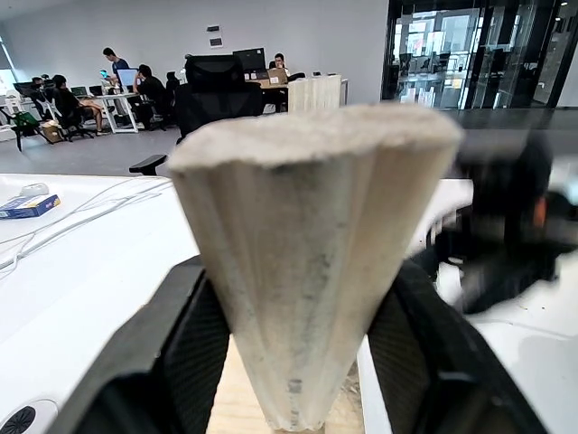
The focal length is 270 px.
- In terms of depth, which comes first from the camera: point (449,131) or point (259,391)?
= point (449,131)
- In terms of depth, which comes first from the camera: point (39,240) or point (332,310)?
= point (332,310)
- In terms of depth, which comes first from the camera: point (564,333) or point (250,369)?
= point (250,369)
